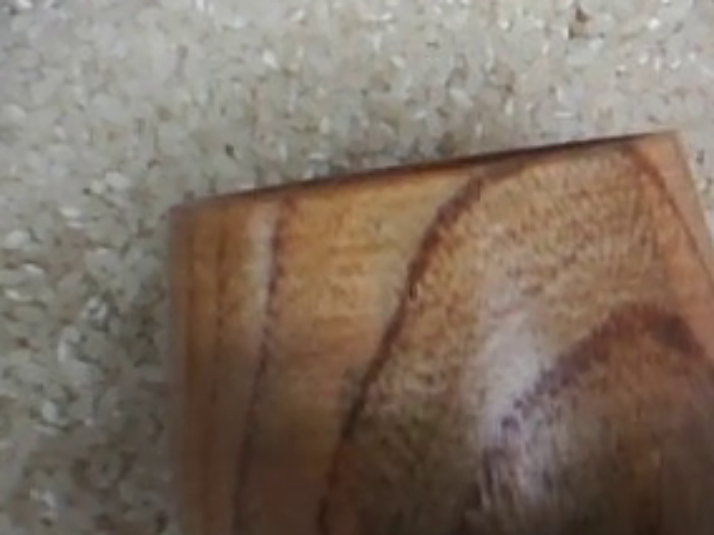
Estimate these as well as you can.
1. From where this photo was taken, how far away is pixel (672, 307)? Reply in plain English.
Roughly 0.13 metres.
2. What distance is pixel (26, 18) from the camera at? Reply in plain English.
Its depth is about 0.21 metres.
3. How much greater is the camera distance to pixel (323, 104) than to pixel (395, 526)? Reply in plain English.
About 0.07 metres further away.
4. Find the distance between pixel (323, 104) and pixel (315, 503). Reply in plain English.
Roughly 0.09 metres.
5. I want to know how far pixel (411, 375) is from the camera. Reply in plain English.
It's roughly 0.13 metres from the lens.
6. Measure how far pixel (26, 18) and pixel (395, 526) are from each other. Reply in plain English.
It's about 0.12 metres.
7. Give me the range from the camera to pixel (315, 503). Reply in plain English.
Looks like 0.13 metres.
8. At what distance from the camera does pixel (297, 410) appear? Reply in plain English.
Around 0.13 metres.
